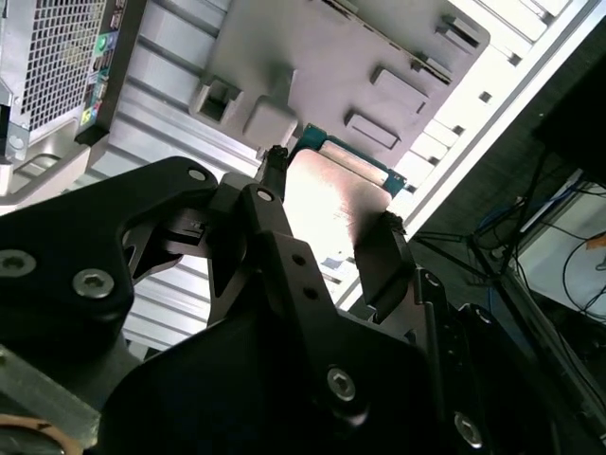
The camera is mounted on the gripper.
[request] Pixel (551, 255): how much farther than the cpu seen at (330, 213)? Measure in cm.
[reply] 120.0 centimeters
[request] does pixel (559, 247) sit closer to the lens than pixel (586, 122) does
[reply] nope
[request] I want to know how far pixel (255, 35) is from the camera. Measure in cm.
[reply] 33.9 centimeters
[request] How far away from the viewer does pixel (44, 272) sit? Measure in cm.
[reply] 6.0 centimeters
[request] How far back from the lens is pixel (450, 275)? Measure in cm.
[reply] 157.0 centimeters
